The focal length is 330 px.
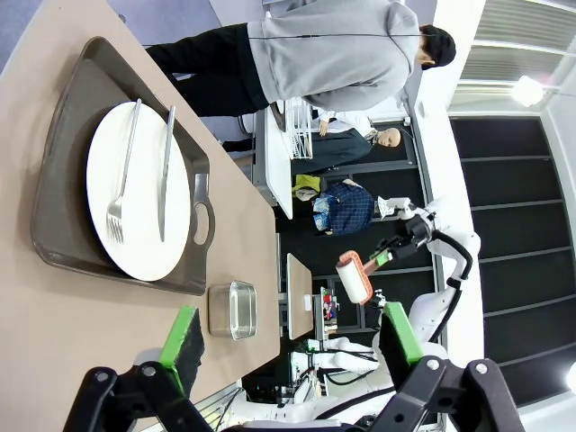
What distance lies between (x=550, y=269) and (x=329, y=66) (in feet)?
12.87

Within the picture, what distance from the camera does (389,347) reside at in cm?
12.5

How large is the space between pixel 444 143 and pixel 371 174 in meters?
1.11

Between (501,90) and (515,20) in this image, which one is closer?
(515,20)

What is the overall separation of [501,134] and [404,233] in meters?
4.11

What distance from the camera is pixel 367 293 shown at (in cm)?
75.8

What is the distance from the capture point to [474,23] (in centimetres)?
235.9

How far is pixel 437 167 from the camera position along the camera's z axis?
385.5 cm

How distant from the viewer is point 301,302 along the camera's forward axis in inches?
99.73

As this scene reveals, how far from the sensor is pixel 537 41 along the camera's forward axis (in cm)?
248.4

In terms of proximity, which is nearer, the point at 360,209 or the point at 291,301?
the point at 291,301

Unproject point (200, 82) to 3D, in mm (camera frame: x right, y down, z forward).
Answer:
(-327, -520, 1125)

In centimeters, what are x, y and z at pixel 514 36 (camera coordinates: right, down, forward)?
(250.5, -203.4, 255.9)

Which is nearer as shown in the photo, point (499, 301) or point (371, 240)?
point (499, 301)

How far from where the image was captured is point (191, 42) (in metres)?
1.08

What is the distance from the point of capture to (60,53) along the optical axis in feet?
0.93

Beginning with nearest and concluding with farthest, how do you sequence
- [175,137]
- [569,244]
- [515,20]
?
[175,137] < [515,20] < [569,244]

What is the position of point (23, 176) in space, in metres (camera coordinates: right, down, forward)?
(-0.259, -0.043, 0.246)

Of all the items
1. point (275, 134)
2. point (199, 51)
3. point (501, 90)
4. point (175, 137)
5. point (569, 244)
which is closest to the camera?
point (175, 137)

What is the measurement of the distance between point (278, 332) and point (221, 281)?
1.958ft

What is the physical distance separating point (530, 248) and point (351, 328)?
2.74 meters

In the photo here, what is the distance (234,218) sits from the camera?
865 millimetres

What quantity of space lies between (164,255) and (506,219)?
13.625 ft
